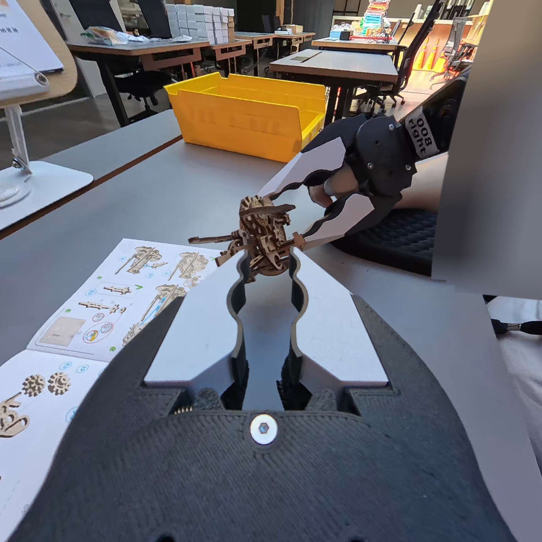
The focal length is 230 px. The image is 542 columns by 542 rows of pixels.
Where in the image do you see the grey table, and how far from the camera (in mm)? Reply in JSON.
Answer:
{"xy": [152, 187], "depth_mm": 390}

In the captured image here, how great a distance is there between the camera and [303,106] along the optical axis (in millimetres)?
553

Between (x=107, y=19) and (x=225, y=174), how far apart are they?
10.225 ft

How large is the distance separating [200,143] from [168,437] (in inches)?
22.91

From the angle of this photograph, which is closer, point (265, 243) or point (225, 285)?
point (225, 285)

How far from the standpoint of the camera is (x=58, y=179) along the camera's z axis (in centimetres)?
38.9

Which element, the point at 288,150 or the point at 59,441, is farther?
the point at 288,150

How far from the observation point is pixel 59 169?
0.41 metres

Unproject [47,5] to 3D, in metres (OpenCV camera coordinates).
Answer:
(-2.893, -3.433, 2.941)

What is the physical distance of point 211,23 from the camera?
235.0 centimetres

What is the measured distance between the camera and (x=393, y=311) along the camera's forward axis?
0.793 feet

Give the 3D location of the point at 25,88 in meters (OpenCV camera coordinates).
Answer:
(-0.298, -0.222, 0.276)

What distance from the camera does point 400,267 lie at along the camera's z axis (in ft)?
0.93

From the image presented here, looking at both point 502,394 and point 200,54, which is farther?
point 200,54

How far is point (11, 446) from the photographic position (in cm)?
15.3

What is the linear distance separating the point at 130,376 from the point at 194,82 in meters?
0.66

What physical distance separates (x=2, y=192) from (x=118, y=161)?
179mm

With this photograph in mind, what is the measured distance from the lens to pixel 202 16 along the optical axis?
2.25m
